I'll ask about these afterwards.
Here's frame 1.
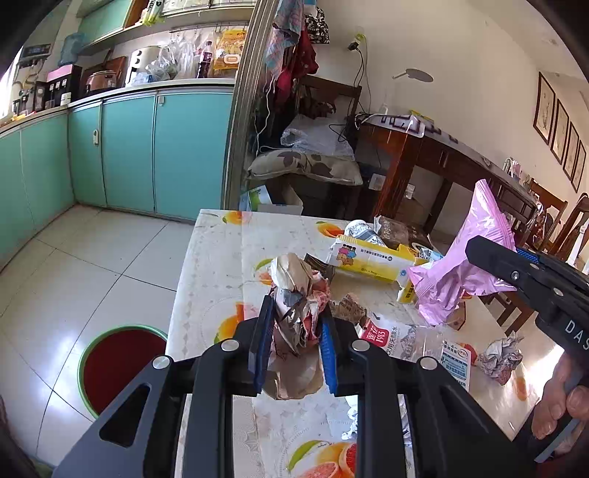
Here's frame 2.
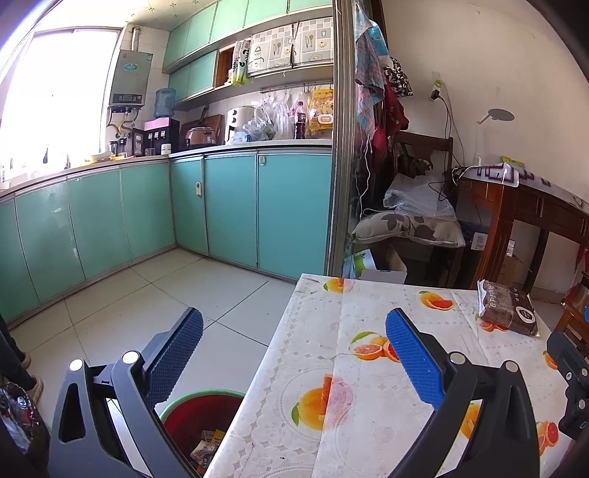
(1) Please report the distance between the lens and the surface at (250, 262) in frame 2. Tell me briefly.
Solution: The camera is 52.0 inches from the surface at (250, 262) in frame 2.
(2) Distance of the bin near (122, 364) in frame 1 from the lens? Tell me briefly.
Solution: It's 14.1 inches away.
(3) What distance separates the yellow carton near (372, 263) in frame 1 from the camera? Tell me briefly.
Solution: Approximately 11.4 inches.
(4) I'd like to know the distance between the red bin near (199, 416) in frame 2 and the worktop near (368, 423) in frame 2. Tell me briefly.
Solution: About 17.8 inches apart.
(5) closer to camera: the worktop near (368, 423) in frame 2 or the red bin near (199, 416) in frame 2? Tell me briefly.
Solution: The worktop is closer to the camera.
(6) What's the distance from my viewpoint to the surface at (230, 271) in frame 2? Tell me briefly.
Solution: That's 55.0 inches.
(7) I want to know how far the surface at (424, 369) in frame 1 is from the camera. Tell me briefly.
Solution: 2.4 inches or so.
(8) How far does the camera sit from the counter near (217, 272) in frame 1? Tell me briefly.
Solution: The camera is 11.3 inches from the counter near (217, 272) in frame 1.
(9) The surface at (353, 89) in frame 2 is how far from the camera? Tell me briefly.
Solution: The depth is 23.3 inches.
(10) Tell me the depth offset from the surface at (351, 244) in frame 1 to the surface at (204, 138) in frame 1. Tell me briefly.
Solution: About 23.7 inches further away.
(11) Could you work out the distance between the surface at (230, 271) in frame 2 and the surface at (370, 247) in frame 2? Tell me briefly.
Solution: About 33.8 inches, straight-line.
